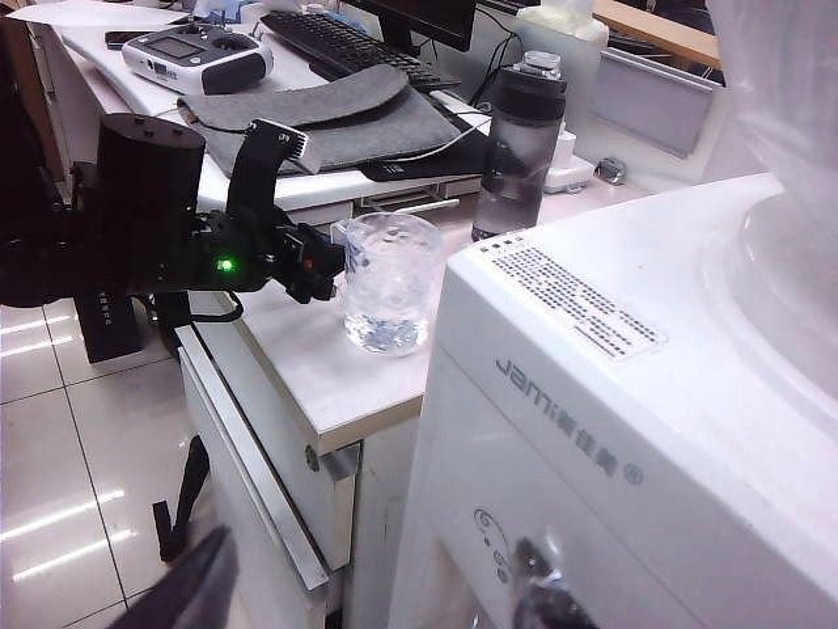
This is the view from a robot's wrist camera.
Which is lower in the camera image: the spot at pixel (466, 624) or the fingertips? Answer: The spot at pixel (466, 624).
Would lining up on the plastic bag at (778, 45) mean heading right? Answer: Yes.
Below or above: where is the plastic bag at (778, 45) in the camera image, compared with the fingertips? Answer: Above.
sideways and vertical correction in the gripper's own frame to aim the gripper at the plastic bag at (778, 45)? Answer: 10.6 centimeters to the right, 5.8 centimeters up.
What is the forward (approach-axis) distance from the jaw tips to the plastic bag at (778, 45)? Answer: 12.4 centimeters.
